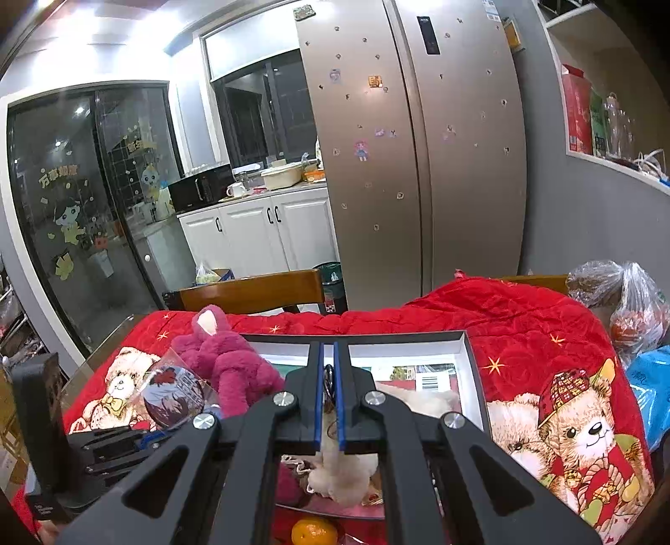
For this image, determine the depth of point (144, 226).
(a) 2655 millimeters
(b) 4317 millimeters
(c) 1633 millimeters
(c) 1633 millimeters
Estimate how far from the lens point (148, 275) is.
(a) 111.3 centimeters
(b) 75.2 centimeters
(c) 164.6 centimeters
(c) 164.6 centimeters
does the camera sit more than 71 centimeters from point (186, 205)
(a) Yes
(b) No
(a) Yes
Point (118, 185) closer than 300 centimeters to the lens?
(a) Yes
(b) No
(a) Yes
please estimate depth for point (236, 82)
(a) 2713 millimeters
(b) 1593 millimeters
(b) 1593 millimeters
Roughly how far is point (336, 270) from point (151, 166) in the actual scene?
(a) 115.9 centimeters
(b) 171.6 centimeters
(b) 171.6 centimeters
